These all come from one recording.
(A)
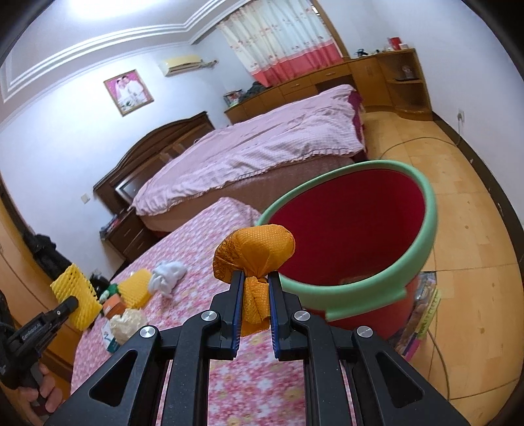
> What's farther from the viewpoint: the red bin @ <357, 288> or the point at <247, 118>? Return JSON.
{"answer": "point at <247, 118>"}
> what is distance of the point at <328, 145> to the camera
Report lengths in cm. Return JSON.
{"answer_cm": 66}
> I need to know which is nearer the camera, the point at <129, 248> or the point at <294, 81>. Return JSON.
{"answer": "point at <129, 248>"}
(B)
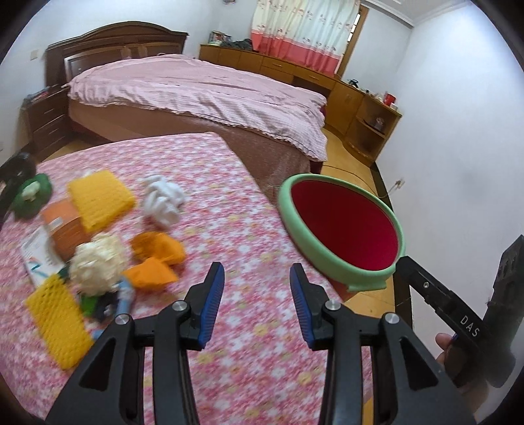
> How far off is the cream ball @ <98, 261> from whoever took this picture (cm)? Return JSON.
{"answer_cm": 12}
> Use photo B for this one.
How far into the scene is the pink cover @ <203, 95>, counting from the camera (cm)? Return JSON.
{"answer_cm": 81}
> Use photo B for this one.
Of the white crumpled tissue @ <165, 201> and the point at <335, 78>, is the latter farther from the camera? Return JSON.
{"answer": true}
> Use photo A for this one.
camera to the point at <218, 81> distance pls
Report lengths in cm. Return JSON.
{"answer_cm": 316}
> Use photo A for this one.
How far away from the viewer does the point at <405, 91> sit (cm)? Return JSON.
{"answer_cm": 143}
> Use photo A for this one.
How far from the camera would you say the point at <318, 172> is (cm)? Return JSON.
{"answer_cm": 72}
